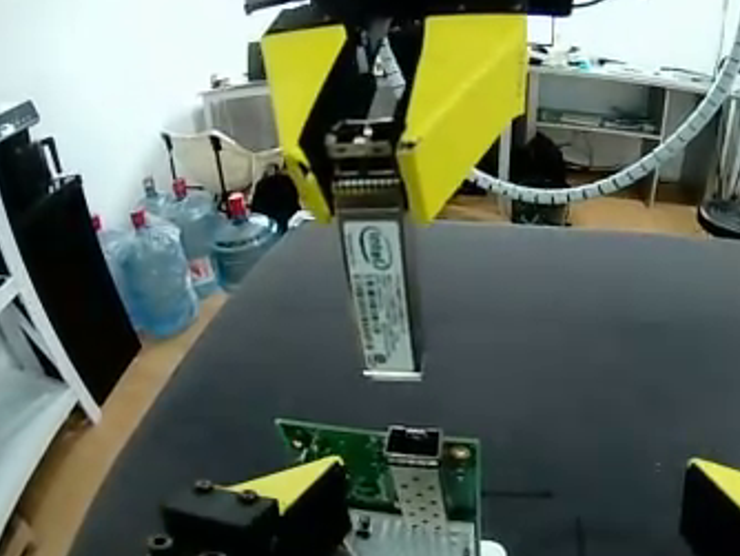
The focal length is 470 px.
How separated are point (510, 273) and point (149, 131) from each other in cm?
226.9

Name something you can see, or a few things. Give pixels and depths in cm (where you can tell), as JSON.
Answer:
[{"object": "green circuit board", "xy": [410, 508], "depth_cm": 14.3}, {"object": "metal network port", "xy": [415, 464], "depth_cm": 12.7}, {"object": "optical module", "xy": [377, 275]}]

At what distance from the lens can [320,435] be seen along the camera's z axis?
145 mm

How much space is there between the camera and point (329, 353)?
401 millimetres

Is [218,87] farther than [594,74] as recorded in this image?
Yes

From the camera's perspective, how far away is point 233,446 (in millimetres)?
327

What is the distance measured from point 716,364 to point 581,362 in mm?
124

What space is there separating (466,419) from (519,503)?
78 millimetres

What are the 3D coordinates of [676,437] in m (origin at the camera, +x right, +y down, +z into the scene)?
(0.210, 0.115, 0.262)

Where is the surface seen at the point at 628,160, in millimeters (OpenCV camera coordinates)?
(1487, -726, 2390)

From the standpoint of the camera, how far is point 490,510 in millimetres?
253

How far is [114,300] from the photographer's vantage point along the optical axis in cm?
157.1

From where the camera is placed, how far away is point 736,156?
1800 mm

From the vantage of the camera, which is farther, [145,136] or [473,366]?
[145,136]

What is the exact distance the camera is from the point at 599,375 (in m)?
0.328

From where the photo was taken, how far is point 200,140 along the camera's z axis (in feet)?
6.115

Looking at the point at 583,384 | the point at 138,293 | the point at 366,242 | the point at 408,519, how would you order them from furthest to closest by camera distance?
1. the point at 138,293
2. the point at 583,384
3. the point at 408,519
4. the point at 366,242

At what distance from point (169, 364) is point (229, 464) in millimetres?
1475
